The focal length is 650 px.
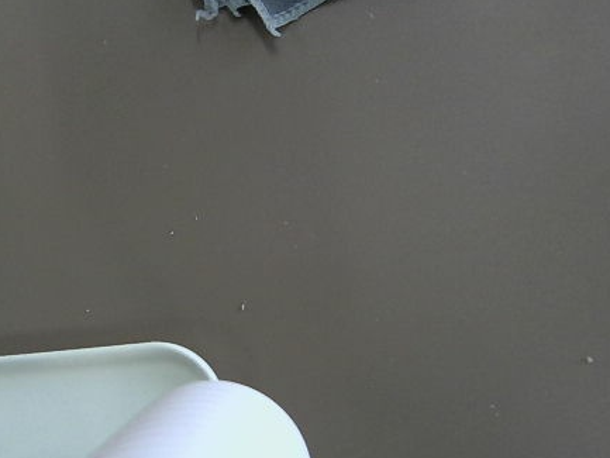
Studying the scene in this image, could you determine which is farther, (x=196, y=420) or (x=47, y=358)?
(x=47, y=358)

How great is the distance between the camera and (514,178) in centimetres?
31.5

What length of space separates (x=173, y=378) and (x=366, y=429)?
0.100 m

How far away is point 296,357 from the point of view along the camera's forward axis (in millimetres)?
327

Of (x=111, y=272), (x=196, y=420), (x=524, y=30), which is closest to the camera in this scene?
(x=196, y=420)

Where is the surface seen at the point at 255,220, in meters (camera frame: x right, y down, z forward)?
(-0.025, -0.004, 0.330)

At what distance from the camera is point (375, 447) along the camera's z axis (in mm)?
322

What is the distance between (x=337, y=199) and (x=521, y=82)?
103mm

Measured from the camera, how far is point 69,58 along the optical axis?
343 millimetres

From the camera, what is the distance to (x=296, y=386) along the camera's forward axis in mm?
327

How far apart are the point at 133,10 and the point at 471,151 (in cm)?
18.9

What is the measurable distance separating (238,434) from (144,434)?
27 millimetres

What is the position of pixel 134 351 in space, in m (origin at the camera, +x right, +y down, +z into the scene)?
(-0.088, 0.063, 0.332)

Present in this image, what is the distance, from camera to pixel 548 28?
1.029 feet

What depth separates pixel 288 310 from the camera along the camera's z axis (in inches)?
12.91

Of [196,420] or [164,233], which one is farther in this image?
[164,233]

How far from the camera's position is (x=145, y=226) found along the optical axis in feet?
1.107

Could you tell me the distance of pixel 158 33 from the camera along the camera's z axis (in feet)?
1.106

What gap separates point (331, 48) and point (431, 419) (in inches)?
7.40

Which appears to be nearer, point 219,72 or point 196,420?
point 196,420

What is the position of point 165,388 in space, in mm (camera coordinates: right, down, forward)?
(-72, 82, 334)

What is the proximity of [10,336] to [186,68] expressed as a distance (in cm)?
17.3

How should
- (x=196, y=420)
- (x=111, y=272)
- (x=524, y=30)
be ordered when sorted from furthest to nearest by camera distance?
(x=111, y=272), (x=524, y=30), (x=196, y=420)
